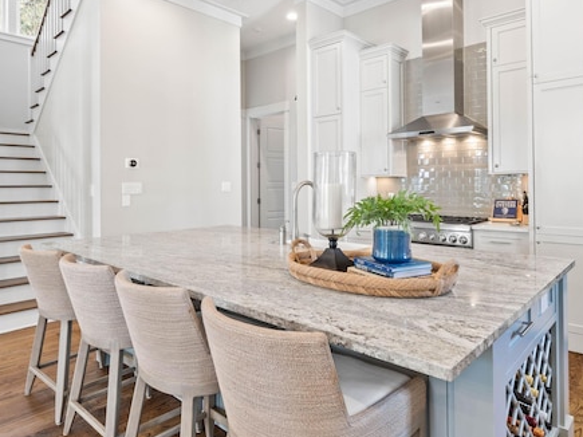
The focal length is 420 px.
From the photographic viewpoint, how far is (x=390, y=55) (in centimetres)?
410

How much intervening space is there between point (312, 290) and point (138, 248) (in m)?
1.24

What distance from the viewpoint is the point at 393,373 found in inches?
48.1

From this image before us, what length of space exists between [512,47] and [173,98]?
3.18 m

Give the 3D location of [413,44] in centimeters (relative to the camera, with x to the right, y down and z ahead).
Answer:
(125, -178, 420)

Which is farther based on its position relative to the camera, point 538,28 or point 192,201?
point 192,201

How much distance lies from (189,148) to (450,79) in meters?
2.70

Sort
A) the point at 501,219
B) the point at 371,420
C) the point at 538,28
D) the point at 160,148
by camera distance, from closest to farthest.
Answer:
the point at 371,420, the point at 538,28, the point at 501,219, the point at 160,148

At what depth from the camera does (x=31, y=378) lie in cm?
252

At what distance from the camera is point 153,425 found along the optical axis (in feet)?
6.45

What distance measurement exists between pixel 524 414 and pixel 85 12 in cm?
473

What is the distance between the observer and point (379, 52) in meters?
4.14

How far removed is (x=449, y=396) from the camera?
115cm

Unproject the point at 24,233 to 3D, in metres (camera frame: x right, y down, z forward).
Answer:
(-2.72, 0.14, 4.42)

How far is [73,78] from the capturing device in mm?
4474

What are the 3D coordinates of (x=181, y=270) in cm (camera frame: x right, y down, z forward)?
(-43, 20, 170)

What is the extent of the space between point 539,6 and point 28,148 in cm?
592

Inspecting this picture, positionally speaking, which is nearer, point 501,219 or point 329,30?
point 501,219

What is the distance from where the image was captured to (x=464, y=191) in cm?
395

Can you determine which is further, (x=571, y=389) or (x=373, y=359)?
(x=571, y=389)

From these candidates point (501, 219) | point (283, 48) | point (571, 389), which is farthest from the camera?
point (283, 48)

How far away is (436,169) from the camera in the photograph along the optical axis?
4.14m

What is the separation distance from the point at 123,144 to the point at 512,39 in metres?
3.50
